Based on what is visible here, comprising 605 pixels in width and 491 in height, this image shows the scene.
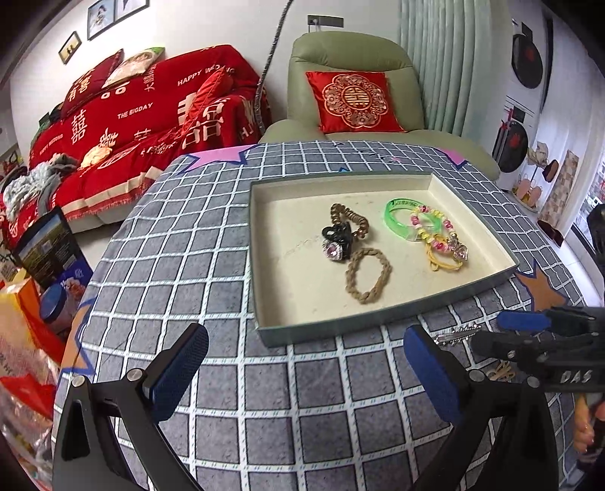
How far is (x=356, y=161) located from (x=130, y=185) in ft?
3.31

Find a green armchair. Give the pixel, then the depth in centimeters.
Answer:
(355,94), 86.7 centimeters

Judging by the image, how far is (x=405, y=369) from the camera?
0.16m

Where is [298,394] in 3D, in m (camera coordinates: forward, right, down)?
(0.148, -0.005, 0.099)

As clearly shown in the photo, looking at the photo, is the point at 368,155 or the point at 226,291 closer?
the point at 226,291

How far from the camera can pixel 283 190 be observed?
12.05 inches

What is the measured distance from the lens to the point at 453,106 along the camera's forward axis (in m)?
0.86

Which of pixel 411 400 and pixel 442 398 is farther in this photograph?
pixel 411 400

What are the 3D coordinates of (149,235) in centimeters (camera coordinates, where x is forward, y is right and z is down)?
(27.3, -21.8, -3.2)

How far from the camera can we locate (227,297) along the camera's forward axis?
0.680ft

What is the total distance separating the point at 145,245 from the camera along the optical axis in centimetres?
26.1

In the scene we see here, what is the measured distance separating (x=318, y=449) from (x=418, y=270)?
191mm

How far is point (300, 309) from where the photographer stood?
19.7 centimetres

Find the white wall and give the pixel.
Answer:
(212, 34)

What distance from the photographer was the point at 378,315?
6.46 inches

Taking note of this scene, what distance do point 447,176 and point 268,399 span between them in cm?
49.6

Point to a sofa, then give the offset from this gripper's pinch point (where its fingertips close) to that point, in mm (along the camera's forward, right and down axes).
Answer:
(143, 125), offset (944, -1064, -916)

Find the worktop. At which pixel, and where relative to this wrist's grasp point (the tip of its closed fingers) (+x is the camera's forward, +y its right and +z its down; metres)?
[212, 234], offset (0.140, -0.114, -0.064)

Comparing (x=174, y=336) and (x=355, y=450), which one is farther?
(x=174, y=336)

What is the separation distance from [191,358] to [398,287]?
18.7 centimetres

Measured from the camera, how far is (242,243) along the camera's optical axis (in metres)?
0.26
